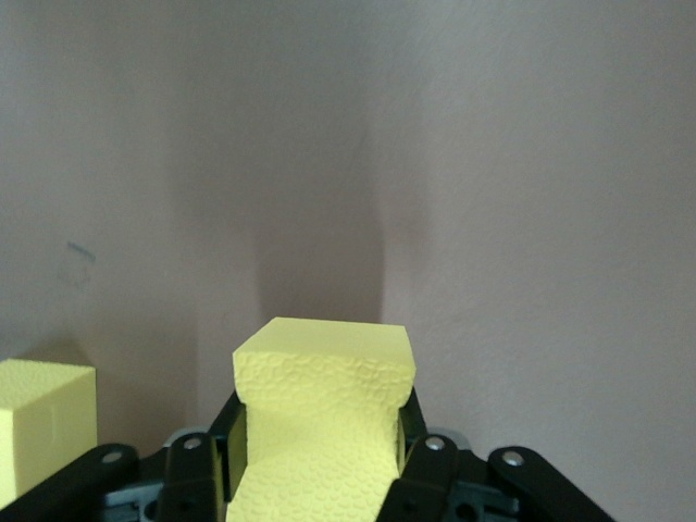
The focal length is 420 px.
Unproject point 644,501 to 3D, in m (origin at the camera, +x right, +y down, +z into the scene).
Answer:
(0.168, 0.136, 0.240)

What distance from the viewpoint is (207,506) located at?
8.4 centimetres

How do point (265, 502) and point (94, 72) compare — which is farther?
point (94, 72)

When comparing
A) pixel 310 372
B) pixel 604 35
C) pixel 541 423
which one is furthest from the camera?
pixel 541 423

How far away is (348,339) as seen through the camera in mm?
158

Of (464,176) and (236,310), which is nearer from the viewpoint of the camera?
(464,176)

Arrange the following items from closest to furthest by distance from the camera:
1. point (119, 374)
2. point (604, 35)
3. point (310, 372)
point (310, 372) → point (604, 35) → point (119, 374)

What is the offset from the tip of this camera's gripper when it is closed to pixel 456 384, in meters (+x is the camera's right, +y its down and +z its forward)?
(0.071, 0.007, 0.080)

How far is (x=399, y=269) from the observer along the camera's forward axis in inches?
9.44

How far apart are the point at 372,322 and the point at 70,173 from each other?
20.2 centimetres

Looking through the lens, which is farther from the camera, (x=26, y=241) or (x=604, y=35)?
(x=26, y=241)

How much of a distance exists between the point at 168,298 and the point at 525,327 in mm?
211

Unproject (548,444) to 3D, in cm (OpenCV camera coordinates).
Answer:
(11.4, 10.4, 24.2)

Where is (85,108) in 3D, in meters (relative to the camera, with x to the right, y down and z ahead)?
(-0.157, -0.093, 0.247)

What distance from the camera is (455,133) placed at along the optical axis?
0.750 feet

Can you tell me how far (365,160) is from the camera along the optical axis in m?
0.235

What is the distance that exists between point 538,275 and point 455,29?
140mm

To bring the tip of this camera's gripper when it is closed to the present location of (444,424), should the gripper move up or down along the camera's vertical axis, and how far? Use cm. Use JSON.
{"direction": "down", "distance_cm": 3.1}

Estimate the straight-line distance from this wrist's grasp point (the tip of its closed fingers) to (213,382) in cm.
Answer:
12.0

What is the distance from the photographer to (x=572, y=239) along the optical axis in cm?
22.9

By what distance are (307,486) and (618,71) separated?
24.5 cm

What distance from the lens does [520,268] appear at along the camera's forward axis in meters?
0.233

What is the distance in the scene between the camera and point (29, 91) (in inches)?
9.78

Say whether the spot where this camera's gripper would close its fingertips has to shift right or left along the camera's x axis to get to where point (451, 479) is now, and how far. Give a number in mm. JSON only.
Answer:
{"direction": "right", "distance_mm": 35}

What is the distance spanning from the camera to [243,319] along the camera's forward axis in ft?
0.826

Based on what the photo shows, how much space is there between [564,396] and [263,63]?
25.3cm

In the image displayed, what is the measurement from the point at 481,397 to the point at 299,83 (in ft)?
0.677
